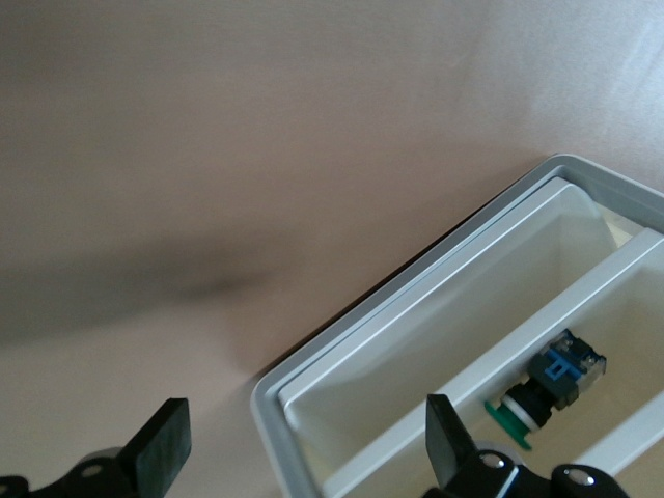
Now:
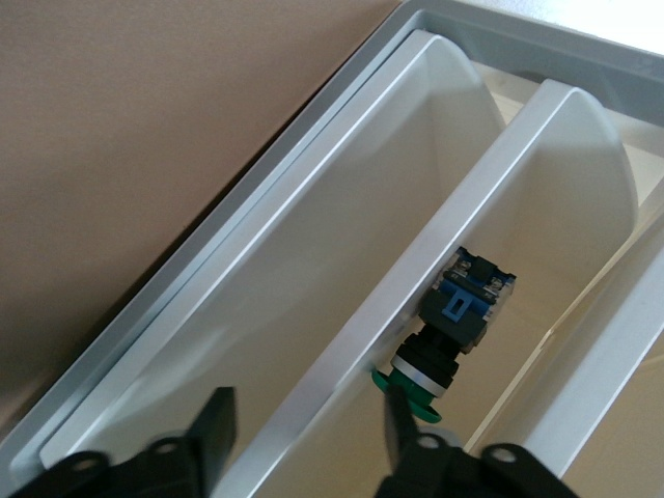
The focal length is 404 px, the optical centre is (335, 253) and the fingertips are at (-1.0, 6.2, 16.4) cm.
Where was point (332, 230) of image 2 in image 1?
[472, 298]
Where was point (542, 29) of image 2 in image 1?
[649, 195]
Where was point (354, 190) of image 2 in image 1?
[493, 273]
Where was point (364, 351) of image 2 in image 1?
[477, 385]
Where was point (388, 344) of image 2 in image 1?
[499, 386]
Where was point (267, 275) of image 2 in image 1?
[423, 320]
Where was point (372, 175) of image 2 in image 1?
[508, 265]
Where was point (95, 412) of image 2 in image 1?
[311, 379]
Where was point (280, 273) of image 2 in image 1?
[431, 320]
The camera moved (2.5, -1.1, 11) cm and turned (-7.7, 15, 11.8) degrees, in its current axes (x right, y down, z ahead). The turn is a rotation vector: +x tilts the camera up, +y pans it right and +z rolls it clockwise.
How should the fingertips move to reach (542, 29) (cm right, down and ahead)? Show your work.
Match in image 1: (649, 195)
Lens distortion: small
Corrected for the turn = (649, 195) rotated by (7.7, -15, -11.8) degrees = (493, 104)
Shift in y = 104 - 29 = 75 px
Pixels from centre = 104 - 253 = -149 px
Depth = (focal length · move down - pixels from centre · move ahead) / shift = (404 · (-1.1) - (-149) · 11) / 75 = (-444.4 - (-1639)) / 75 = 1194.6 / 75 = 15.9 cm
Right of the camera ≈ 8.2 cm
Down from the camera ≈ -8.9 cm
Offset = (right, down, depth) - fingertips = (8.2, -8.9, 15.9) - (-1.0, 6.2, 16.4) = (9.2, -15.1, -0.5) cm
Between the fingers? no
